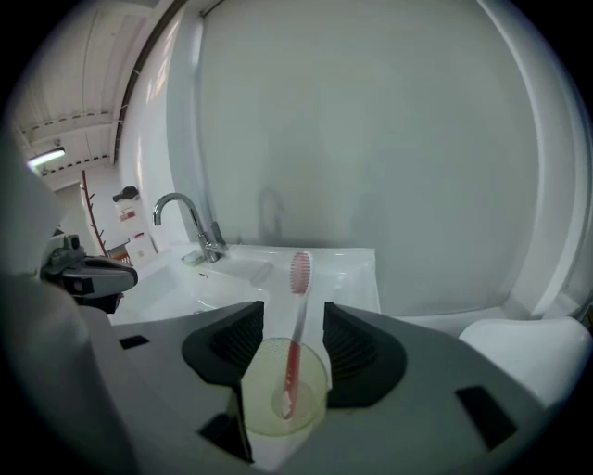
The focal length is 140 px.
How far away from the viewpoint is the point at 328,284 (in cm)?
30.4

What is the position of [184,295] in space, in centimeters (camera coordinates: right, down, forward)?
(-46.2, 24.9, 45.7)

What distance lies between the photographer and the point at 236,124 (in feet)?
1.479

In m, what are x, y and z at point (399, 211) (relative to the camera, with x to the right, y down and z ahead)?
(0.305, -0.071, 0.359)

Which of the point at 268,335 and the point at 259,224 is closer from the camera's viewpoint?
the point at 268,335

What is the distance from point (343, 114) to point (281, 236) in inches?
18.31

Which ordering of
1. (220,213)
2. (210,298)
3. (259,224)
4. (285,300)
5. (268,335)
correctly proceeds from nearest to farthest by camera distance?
(268,335) → (285,300) → (210,298) → (259,224) → (220,213)

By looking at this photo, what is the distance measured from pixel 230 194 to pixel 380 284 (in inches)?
28.27

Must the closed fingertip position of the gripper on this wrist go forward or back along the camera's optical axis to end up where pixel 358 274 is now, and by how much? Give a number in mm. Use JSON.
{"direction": "forward", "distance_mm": 194}

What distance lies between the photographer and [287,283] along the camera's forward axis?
33.1 centimetres

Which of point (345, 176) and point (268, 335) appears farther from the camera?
point (345, 176)

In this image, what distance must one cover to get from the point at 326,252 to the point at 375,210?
204 mm

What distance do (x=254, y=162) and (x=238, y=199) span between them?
0.175 meters

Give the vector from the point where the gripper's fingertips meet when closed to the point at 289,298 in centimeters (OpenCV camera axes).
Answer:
(-0.9, 8.3, 17.7)

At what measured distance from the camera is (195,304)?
0.426m

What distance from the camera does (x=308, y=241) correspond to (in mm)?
508

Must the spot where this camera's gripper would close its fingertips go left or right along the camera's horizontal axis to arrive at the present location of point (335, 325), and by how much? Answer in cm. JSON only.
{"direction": "right", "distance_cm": 3.0}

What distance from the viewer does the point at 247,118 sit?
42.6cm

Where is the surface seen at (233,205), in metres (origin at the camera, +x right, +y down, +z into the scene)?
(-0.291, -0.133, 0.594)

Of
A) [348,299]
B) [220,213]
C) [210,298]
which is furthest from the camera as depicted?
[220,213]

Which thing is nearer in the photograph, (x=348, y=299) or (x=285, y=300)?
(x=348, y=299)

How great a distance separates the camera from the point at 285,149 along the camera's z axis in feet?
1.392

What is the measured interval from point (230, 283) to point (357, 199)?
0.450m

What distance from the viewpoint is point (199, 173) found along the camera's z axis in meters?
0.610

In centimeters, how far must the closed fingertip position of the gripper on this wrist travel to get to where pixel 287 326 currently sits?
15.2

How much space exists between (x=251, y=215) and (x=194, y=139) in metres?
0.541

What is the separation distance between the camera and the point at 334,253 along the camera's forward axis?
13.57 inches
